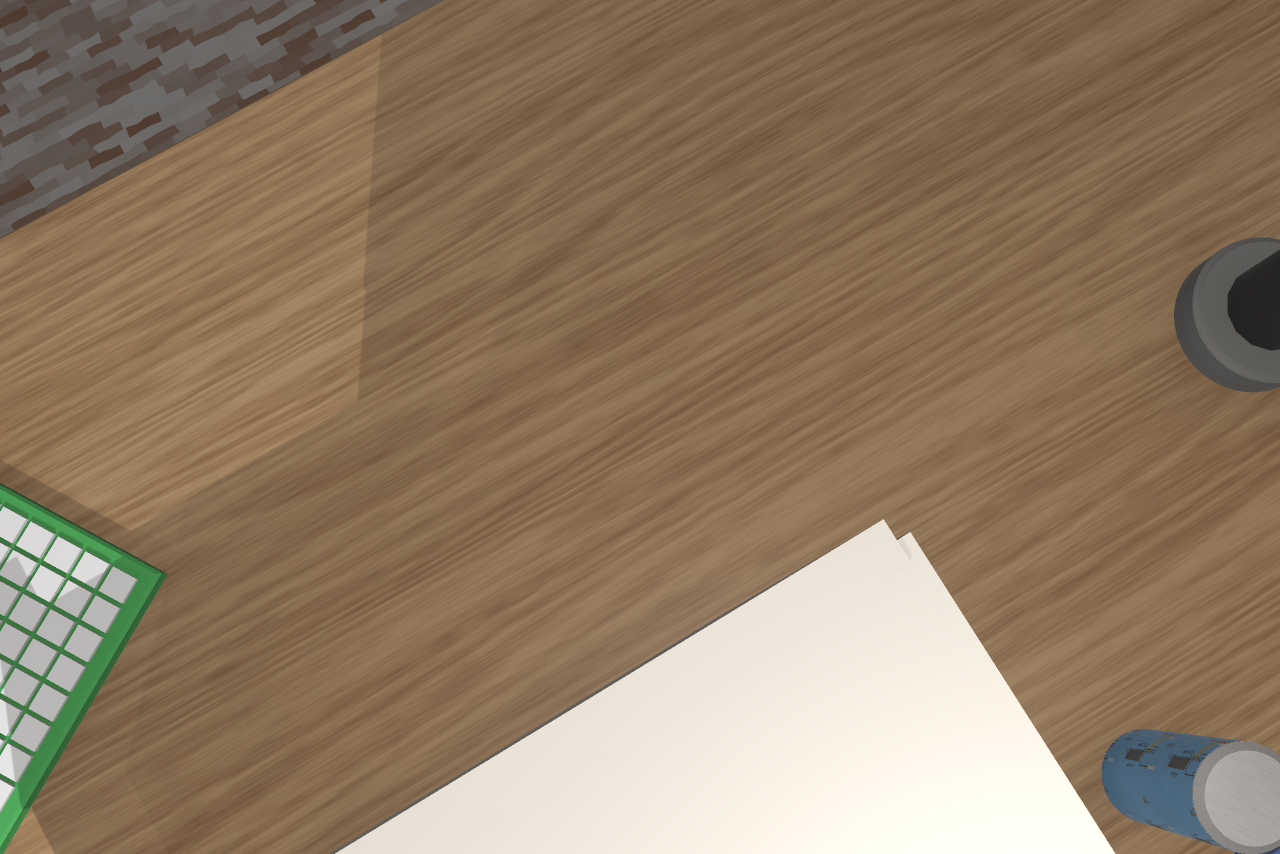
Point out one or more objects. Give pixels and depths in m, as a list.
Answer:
- can [1197, 787]: 0.630 m

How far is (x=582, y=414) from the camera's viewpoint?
796 mm

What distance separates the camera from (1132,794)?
709mm

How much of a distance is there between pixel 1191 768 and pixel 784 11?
0.52 metres

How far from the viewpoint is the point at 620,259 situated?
81.4 centimetres

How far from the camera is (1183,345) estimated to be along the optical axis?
2.618 ft

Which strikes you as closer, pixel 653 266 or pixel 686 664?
pixel 686 664

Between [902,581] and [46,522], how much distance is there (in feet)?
2.10

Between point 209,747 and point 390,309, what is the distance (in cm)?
28.2

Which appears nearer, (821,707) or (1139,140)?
(821,707)

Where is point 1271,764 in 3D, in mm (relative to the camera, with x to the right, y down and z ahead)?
(306, 164, 630)

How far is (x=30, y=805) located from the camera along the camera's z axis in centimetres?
75.0

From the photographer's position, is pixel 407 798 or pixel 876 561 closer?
pixel 876 561

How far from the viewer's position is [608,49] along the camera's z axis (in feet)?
2.76

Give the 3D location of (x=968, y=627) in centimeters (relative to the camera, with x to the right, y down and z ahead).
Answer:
(6.9, 4.2, 27.2)

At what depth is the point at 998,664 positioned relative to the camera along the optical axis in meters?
0.77

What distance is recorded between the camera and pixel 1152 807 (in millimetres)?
686

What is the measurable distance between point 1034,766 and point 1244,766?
1.413ft
